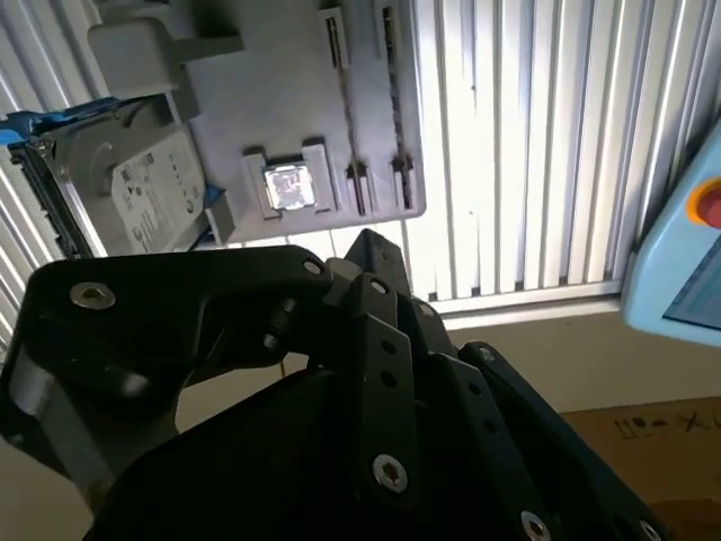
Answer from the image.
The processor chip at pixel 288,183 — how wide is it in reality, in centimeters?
3.5

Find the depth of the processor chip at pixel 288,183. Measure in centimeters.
34.3

